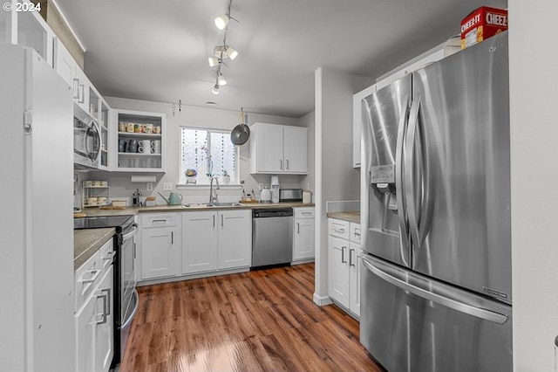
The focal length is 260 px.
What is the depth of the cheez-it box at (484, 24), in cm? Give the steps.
Edges: (460, 34), (507, 12)
True span ≈ 25.1 cm
Span in the image = √((507 − 460)² + (34 − 12)²) = 52 px
Depth = focal length × true span / span in the image = 260 × 25.1 / 52 = 125.5 cm
